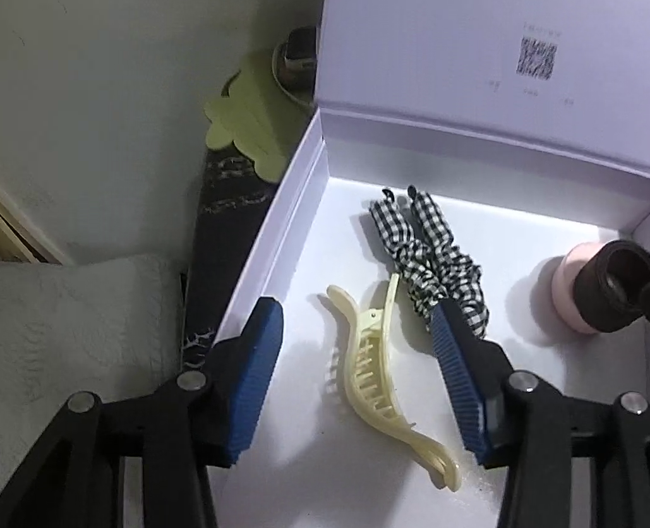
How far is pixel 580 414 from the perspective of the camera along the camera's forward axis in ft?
0.221

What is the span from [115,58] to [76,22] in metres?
0.060

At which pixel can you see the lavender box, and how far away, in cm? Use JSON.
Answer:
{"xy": [271, 234], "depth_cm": 17.1}

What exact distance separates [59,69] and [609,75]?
0.477 m

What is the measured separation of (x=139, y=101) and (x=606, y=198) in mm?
430

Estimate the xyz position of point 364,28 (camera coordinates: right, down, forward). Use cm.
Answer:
(1.8, -11.6, 16.6)

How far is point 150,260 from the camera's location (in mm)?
576

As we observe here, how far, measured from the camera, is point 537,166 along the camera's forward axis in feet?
0.602

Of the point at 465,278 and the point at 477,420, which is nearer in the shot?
the point at 477,420

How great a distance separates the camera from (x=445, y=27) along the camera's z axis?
155 mm

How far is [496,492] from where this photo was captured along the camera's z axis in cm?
15.0

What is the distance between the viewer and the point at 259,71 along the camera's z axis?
0.303m

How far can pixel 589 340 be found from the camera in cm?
17.7

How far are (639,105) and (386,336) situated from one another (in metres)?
0.180

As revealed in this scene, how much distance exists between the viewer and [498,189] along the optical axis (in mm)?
208

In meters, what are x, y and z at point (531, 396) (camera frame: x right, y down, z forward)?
(0.042, 0.030, 0.071)

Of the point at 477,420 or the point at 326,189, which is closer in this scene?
the point at 477,420
